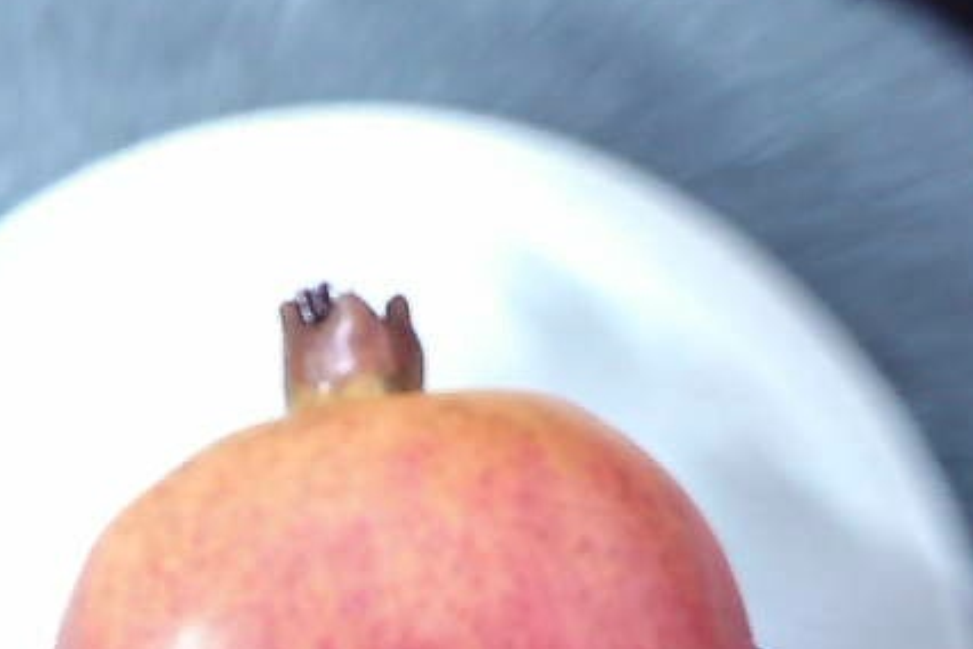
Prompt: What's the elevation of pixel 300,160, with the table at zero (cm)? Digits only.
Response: 1.9

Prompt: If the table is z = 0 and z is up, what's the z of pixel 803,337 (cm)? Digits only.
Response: 2.2

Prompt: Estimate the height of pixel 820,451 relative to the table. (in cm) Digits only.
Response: 1.8

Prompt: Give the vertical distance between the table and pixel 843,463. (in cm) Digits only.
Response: 1.9

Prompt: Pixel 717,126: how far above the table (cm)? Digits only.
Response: 0.0

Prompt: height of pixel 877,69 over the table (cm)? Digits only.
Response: 0.0

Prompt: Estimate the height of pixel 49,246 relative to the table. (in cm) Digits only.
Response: 2.0

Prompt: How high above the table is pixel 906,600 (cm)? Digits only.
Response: 1.9

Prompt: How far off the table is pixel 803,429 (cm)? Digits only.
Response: 1.7

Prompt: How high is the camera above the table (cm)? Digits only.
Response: 18.3

